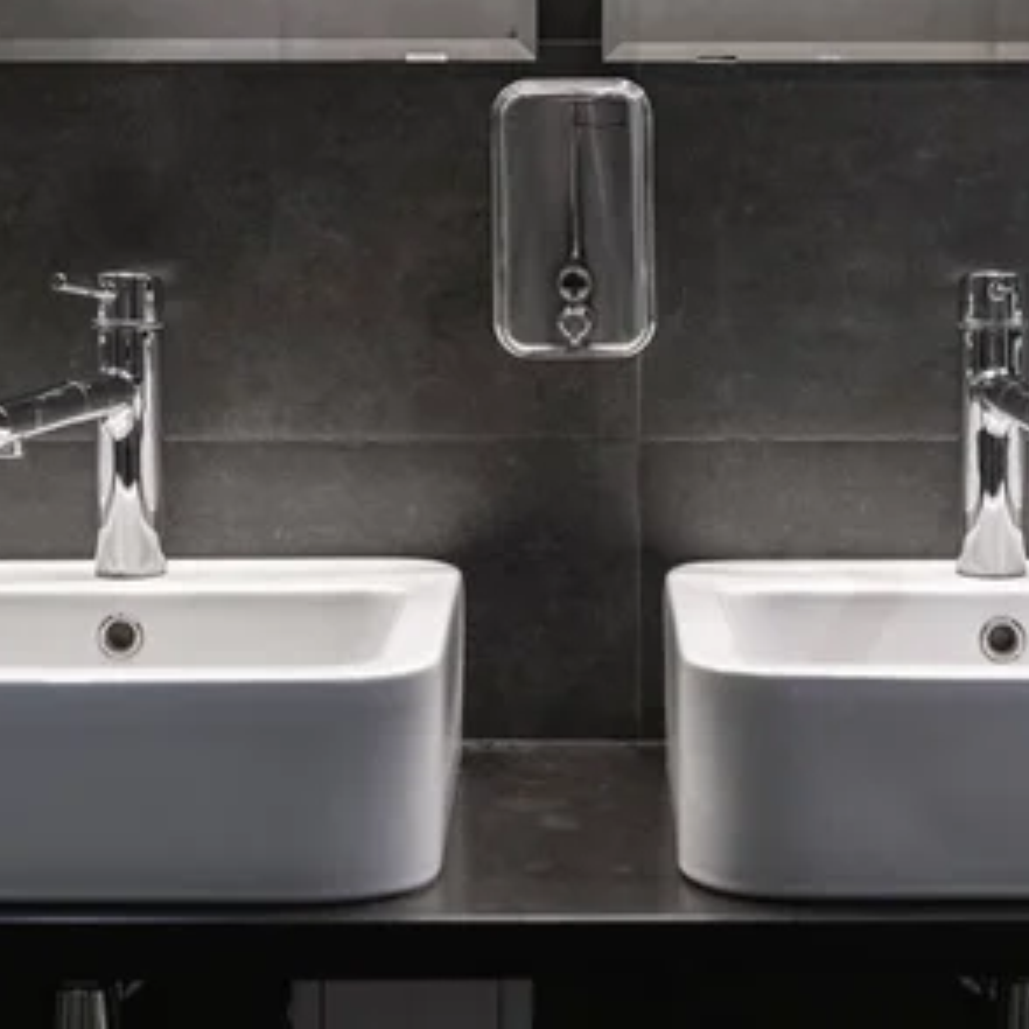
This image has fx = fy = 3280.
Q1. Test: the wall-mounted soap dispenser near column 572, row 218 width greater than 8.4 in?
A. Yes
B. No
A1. B

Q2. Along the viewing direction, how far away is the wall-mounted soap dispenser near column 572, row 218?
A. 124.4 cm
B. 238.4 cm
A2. B

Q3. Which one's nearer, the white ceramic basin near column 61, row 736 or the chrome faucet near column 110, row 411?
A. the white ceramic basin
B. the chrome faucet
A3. A

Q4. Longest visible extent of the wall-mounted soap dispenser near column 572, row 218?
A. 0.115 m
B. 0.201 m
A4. B

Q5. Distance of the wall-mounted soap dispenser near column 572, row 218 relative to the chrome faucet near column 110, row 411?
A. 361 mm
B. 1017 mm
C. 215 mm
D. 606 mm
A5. A

